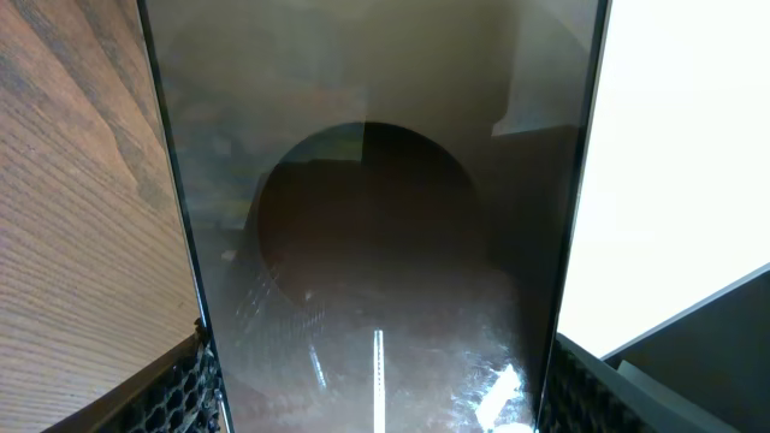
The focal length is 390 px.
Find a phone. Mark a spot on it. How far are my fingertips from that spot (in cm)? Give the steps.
Where the fingertips would meet: at (383, 355), depth ≈ 9.5 cm
Phone: at (378, 119), depth ≈ 7.4 cm
Forward = object depth - fingertip depth = 7.4 - 9.5 = -2.1 cm
Right of the fingertips ≈ -0.1 cm
Down from the fingertips ≈ -5.2 cm
Total distance = √(forward² + right² + down²) = √((-2.1)² + (-0.1)² + (-5.2)²) = 5.6 cm
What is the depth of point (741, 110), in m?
0.323
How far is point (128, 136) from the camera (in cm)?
18.0
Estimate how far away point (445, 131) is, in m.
0.074
